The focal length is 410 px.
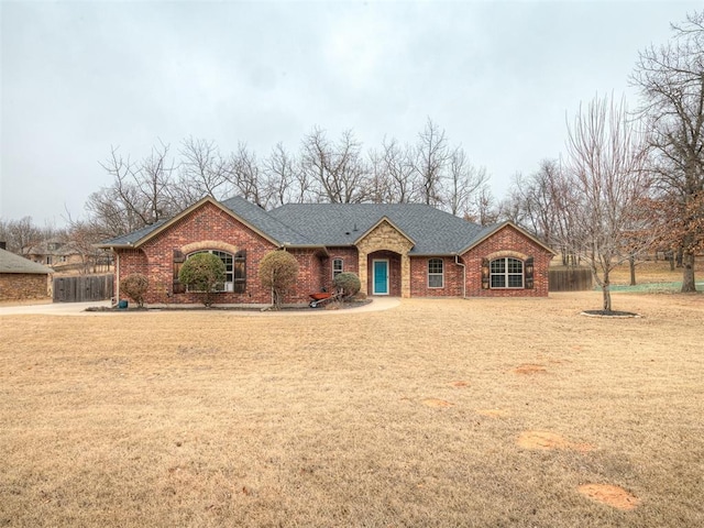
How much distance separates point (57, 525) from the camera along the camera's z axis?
266cm

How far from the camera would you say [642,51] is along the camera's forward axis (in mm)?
22891

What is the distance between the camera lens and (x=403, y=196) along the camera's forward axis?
41.5 metres

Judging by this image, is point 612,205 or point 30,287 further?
point 30,287

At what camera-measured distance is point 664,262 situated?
51469 millimetres

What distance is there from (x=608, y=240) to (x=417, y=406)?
13144 millimetres

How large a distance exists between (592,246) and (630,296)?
11154 mm

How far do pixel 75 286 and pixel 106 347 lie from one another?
680 inches

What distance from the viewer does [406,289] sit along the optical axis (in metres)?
22.7

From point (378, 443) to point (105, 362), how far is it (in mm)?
6134

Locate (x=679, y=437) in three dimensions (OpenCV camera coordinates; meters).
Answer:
(3.19, 1.69, 4.01)

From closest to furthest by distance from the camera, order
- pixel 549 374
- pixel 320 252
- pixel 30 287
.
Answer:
1. pixel 549 374
2. pixel 320 252
3. pixel 30 287

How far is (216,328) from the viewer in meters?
11.6

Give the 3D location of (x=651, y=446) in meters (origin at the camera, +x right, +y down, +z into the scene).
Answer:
(2.77, 1.68, 3.80)

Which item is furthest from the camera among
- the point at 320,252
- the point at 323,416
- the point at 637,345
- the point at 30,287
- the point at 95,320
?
the point at 30,287

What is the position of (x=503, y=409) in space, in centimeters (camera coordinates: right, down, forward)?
(179, 173, 488)

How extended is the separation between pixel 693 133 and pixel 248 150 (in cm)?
3471

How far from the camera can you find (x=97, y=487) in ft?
10.2

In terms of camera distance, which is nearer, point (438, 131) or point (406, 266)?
point (406, 266)

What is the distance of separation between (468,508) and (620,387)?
421cm

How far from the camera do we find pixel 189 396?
5520mm

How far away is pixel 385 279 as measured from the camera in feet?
79.1

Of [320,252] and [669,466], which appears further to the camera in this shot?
[320,252]
